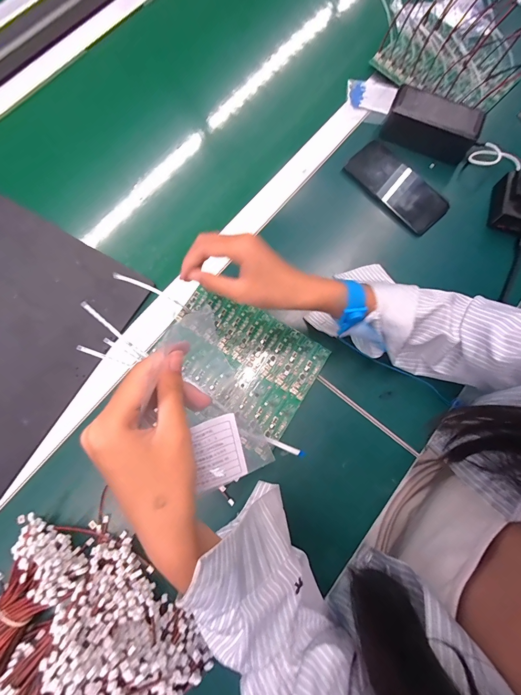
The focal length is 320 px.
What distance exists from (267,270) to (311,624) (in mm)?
318

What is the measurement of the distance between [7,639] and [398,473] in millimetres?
441

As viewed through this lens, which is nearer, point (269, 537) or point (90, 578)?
point (269, 537)

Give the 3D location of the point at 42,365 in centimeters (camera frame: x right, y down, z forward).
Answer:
(-28.0, 2.4, 41.4)

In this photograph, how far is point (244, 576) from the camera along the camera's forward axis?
24.8 cm

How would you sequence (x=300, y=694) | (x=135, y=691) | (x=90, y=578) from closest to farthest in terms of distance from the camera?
1. (x=300, y=694)
2. (x=135, y=691)
3. (x=90, y=578)

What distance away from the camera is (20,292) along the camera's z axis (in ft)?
1.424

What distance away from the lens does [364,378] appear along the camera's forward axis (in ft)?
1.372

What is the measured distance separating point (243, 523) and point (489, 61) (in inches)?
28.69

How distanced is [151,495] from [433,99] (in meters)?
0.585

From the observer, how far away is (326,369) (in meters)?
0.420

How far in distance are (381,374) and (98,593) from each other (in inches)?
15.48

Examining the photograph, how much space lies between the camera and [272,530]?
0.298 meters

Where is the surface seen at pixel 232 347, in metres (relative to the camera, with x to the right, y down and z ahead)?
(-0.037, 0.000, 0.420)

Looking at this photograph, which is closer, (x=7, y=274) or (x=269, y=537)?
(x=269, y=537)

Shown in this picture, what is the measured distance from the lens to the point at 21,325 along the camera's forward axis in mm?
421

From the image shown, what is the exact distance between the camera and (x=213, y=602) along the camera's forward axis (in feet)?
0.752

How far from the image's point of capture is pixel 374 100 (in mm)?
504

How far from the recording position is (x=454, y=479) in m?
0.334

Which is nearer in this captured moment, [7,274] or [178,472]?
[178,472]

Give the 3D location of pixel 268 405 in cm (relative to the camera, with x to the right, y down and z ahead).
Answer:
(1.0, 7.3, 40.5)

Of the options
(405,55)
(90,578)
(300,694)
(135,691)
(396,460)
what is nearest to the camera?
(300,694)

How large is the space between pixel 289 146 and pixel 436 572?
1.974 feet
